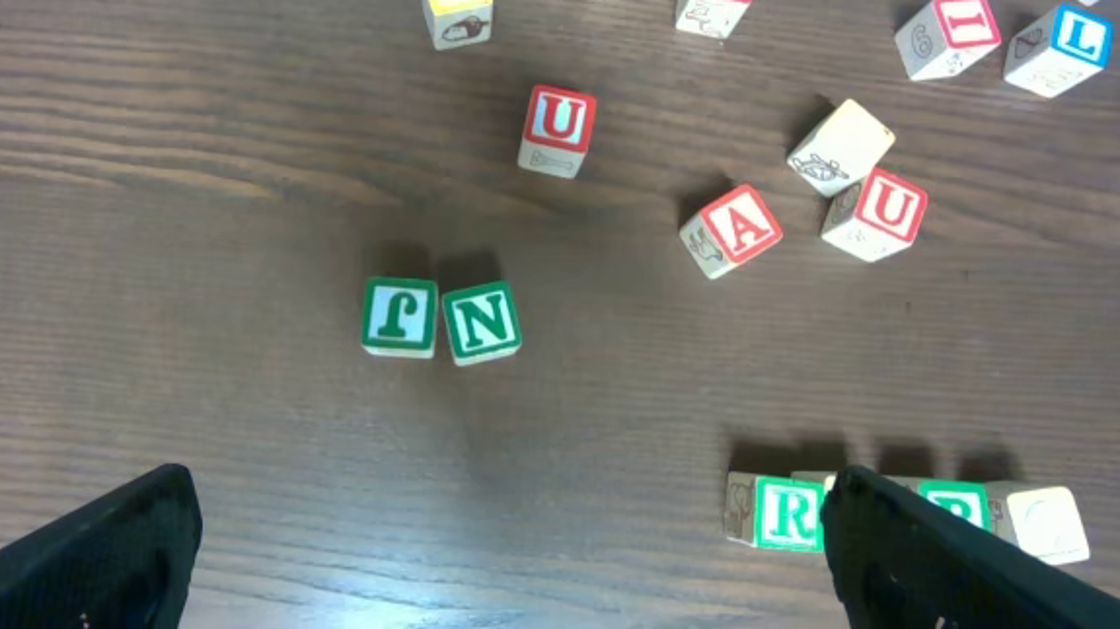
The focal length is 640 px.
A gripper closing on the red-lettered cube seen at column 731, row 230 needs an opening of about 4.0 centimeters.
The red-lettered cube seen at column 731, row 230 and the green-lettered cube seen at column 398, row 310 sit about 15.2 centimeters from each other.
In this image, the depth of the green-lettered cube seen at column 398, row 310 is roughly 26.7 centimeters.
From the viewpoint of this photo, the red-lettered cube seen at column 731, row 230 is 28.5 centimeters away.
